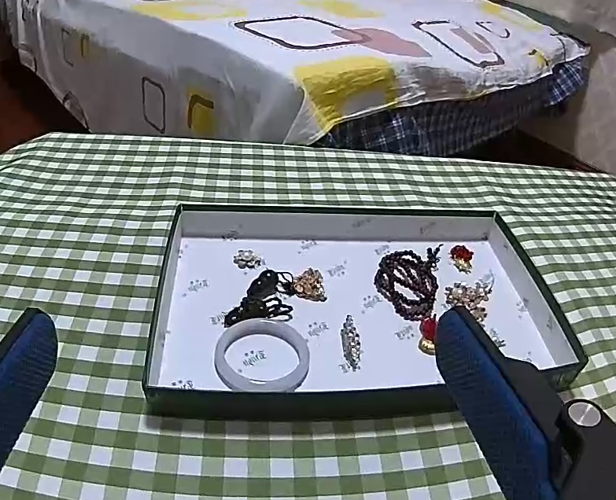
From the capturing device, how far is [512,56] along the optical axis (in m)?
1.21

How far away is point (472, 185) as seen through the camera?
0.64m

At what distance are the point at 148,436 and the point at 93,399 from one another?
5.0 centimetres

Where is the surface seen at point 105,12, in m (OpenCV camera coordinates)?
(-0.505, -0.593, 1.036)

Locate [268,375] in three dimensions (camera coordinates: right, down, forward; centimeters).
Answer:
(-2.7, 9.2, 34.7)

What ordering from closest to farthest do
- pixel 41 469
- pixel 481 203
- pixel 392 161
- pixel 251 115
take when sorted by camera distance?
pixel 41 469 < pixel 481 203 < pixel 392 161 < pixel 251 115

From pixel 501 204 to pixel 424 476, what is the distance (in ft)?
1.33

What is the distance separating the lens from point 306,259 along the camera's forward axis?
1.494 ft

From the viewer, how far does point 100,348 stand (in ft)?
1.12

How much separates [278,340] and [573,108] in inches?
69.86

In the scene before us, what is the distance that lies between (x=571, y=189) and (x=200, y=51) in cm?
66.5

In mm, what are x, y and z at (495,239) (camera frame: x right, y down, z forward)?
(200, -7, 492)

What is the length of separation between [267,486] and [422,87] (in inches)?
30.42

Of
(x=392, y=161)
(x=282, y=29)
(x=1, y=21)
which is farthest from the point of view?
(x=1, y=21)

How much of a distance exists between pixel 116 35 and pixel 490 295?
99.7 cm

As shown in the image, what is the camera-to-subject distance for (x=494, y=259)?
48.2cm

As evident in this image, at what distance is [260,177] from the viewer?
599mm

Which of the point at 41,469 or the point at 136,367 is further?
the point at 136,367

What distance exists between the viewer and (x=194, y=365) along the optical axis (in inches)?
13.55

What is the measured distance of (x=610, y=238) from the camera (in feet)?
1.77

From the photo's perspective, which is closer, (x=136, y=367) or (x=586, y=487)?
(x=586, y=487)

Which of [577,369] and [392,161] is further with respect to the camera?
[392,161]

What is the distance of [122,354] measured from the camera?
34.2 cm
